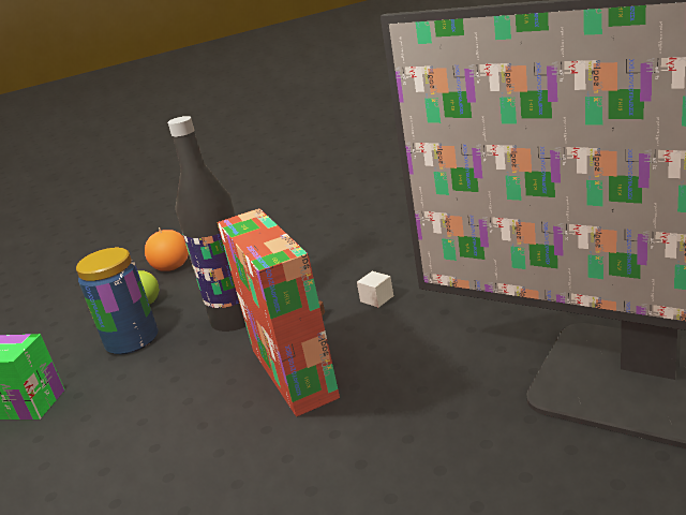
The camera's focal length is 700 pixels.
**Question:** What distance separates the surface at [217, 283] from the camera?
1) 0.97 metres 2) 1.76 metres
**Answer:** 1)

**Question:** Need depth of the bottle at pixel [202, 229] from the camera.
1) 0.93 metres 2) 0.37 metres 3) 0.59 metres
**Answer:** 1)

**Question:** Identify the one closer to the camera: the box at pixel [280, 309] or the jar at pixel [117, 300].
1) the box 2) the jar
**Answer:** 1)

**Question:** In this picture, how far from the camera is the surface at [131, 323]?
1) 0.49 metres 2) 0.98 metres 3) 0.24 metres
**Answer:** 2)

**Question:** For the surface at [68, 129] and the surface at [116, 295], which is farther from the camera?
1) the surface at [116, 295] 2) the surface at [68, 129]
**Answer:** 2)

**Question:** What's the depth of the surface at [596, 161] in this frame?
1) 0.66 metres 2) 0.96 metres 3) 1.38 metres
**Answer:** 1)

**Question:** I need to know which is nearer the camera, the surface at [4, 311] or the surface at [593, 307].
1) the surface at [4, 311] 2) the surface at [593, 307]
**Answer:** 2)

